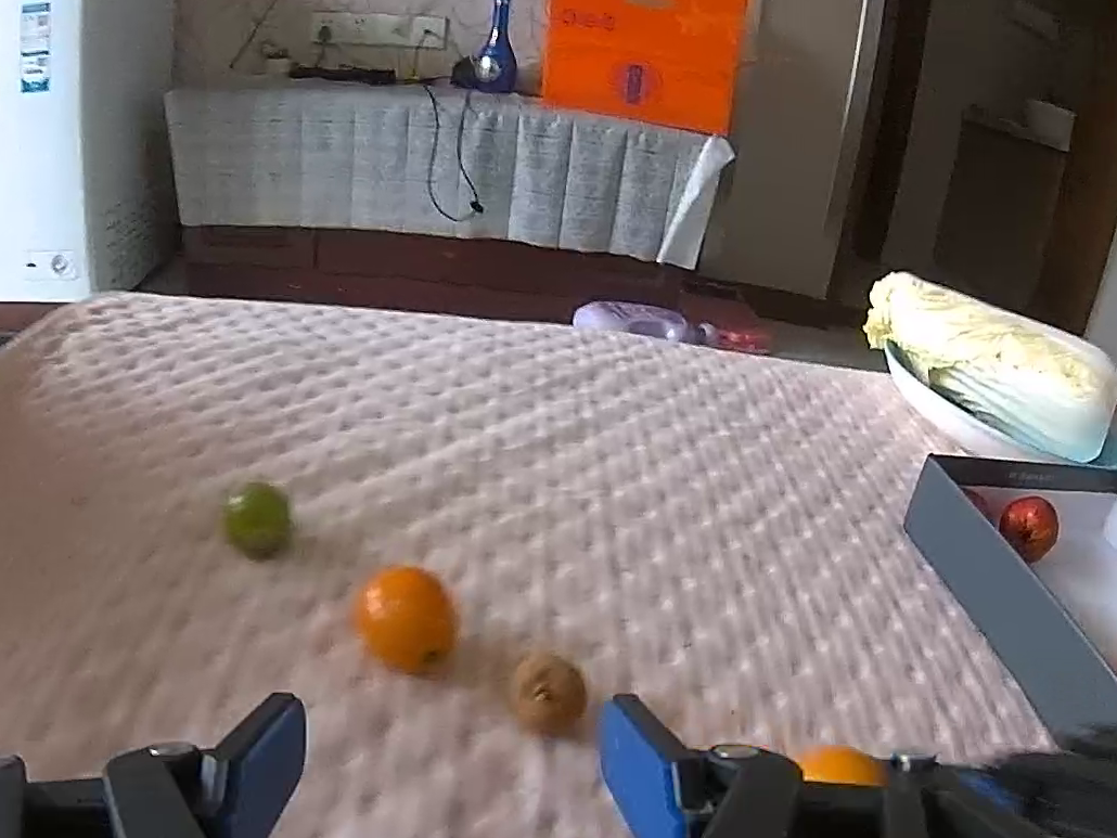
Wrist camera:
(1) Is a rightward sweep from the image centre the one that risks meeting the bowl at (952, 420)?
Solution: yes
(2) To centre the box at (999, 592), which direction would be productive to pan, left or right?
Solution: right
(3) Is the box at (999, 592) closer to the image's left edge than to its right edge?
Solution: no
